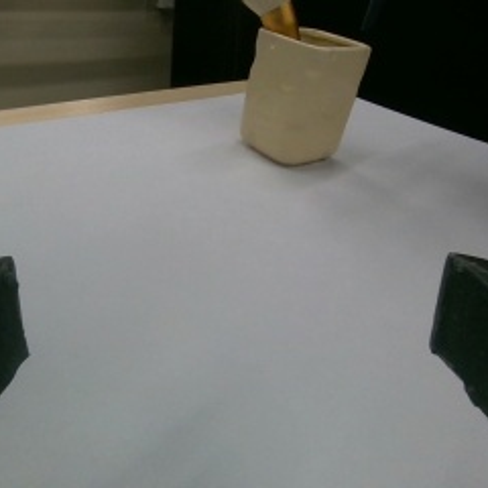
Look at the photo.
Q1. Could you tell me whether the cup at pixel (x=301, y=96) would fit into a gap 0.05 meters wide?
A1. no

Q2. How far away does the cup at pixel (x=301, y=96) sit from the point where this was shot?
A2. about 0.378 meters

